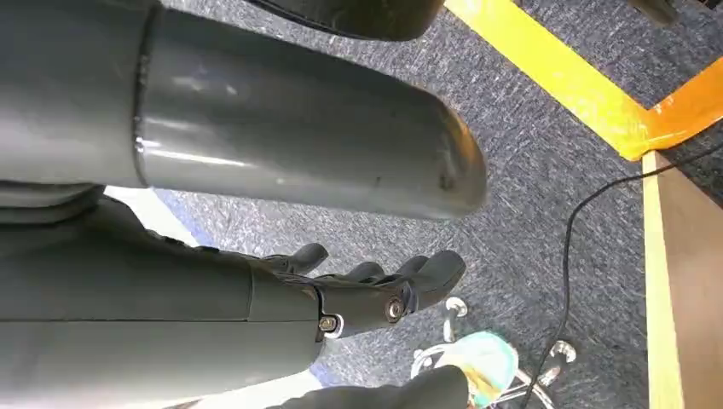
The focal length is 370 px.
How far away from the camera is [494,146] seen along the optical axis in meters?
0.70

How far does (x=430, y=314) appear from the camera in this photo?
0.95 meters

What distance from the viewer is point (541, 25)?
582 millimetres

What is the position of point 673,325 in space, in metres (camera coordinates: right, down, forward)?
(0.201, 0.077, 0.236)

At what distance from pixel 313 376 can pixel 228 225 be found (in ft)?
2.14

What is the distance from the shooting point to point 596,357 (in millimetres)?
754

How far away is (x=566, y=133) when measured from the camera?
0.62m

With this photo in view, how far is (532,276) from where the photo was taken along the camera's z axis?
76.0 centimetres

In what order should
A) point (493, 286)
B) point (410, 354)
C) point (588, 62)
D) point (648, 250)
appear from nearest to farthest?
point (648, 250) → point (588, 62) → point (493, 286) → point (410, 354)

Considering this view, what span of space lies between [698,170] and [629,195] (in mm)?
92

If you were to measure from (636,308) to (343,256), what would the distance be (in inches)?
26.48

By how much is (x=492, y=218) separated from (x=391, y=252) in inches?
11.13

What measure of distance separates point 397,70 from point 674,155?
0.48 meters

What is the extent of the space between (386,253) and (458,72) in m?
0.47

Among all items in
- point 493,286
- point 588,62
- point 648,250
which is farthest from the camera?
point 493,286

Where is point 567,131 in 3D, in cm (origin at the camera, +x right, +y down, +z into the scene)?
(34.8, -12.8, 62.2)

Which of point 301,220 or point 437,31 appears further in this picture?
point 301,220

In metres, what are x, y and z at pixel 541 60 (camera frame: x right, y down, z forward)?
(0.295, -0.242, 0.602)

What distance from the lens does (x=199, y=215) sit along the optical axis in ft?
4.46

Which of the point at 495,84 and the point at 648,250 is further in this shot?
the point at 495,84

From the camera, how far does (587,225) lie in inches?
26.12

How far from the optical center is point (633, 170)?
593mm

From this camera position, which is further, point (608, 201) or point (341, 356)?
point (341, 356)
